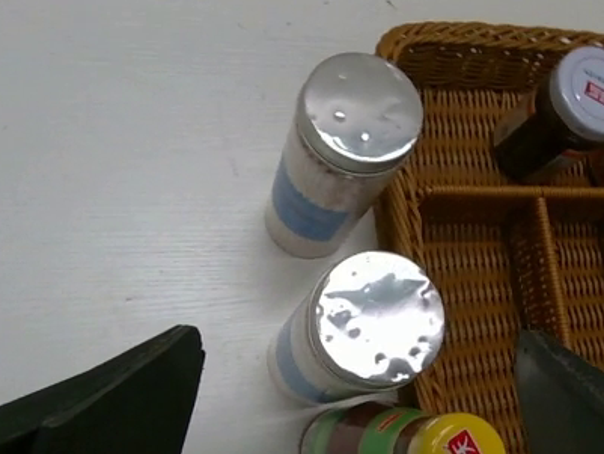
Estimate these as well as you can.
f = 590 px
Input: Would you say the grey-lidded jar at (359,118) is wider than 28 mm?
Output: yes
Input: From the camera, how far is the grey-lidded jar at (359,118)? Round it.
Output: roughly 27 cm
